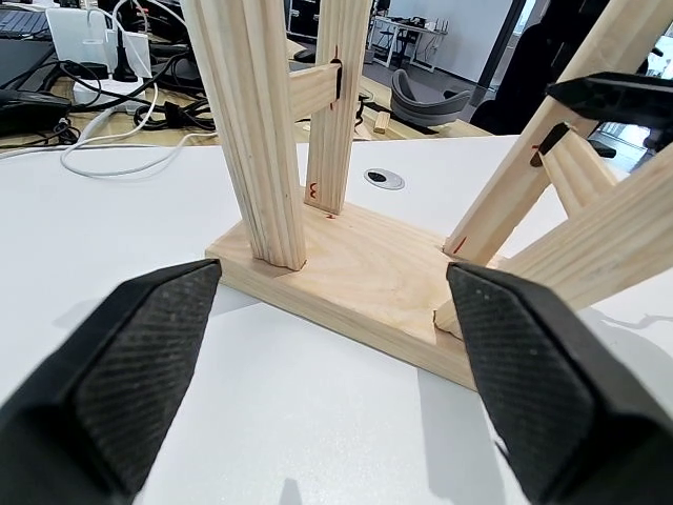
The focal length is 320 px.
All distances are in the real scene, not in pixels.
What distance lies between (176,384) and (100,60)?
2.032ft

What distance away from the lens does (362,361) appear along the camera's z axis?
21.8 centimetres

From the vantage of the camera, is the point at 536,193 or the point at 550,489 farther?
the point at 536,193

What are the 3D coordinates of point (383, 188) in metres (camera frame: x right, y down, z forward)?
(0.065, -0.096, 0.425)

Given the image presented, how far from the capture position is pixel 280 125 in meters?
0.146

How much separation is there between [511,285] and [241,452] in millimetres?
158

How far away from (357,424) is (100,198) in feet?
0.971

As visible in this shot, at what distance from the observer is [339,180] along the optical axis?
264 mm

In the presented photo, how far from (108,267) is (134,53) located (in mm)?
443

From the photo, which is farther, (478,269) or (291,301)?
(291,301)

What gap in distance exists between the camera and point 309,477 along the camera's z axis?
0.162 meters

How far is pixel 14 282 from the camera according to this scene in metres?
0.211

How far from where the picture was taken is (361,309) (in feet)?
0.719

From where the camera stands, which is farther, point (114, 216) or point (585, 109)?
point (114, 216)

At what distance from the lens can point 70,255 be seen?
238 mm

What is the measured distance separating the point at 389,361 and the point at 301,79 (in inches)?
7.27

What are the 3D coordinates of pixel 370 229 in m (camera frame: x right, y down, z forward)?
(0.031, -0.026, 0.271)

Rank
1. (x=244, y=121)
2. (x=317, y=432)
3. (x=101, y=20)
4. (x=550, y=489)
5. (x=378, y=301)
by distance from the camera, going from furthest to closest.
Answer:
(x=101, y=20)
(x=378, y=301)
(x=317, y=432)
(x=244, y=121)
(x=550, y=489)

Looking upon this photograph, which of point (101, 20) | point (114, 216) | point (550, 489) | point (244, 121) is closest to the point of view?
point (550, 489)

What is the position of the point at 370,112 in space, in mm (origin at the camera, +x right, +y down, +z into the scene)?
(84, -340, 732)

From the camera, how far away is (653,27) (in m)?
0.177

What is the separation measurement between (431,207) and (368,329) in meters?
0.244

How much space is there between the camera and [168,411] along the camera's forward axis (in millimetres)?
70
